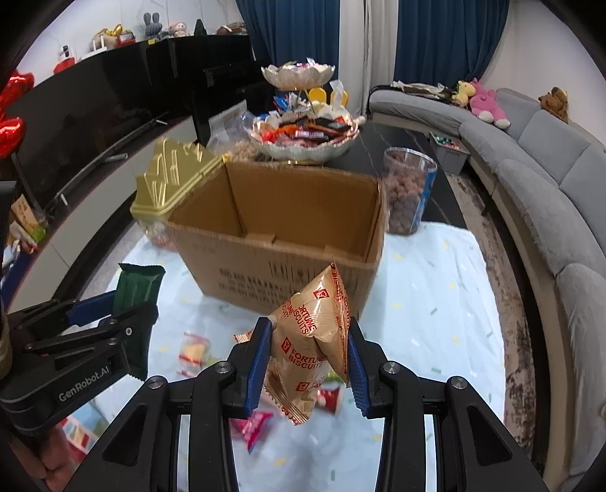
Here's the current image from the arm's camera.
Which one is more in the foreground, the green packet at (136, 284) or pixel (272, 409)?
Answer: the green packet at (136, 284)
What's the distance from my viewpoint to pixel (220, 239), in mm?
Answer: 211 millimeters
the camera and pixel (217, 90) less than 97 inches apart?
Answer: yes
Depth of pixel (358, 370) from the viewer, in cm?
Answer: 7.7 centimeters
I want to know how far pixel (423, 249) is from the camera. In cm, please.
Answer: 39.3 centimeters
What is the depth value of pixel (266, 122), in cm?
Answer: 53.5 centimeters
